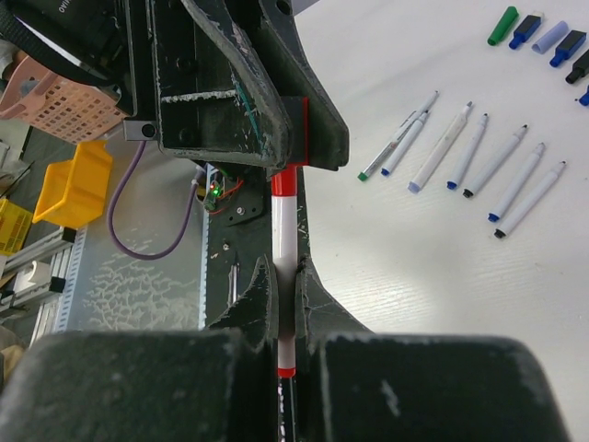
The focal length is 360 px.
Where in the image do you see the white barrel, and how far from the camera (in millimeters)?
(284, 230), 130 millimeters

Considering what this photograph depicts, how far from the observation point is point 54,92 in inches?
28.16

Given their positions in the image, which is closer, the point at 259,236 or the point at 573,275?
the point at 573,275

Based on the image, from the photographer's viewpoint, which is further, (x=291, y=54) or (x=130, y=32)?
(x=130, y=32)

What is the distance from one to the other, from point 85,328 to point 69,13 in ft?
1.852

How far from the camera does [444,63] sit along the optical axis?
16.22 inches

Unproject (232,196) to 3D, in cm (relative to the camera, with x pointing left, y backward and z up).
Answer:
(8.9, -51.4, 3.7)

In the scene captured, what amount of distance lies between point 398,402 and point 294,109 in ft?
0.336

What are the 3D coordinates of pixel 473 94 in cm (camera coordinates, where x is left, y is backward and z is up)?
(-19.0, -37.9, 13.6)

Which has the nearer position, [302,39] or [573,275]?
[573,275]

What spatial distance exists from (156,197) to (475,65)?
1.710 ft

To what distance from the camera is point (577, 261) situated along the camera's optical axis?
28.1 cm

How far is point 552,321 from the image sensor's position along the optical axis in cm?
27.7

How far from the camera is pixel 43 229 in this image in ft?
9.369

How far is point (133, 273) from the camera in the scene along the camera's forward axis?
1.936 feet

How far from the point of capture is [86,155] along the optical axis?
28.11 inches

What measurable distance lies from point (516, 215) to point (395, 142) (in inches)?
5.87

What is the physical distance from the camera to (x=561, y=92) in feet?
1.088
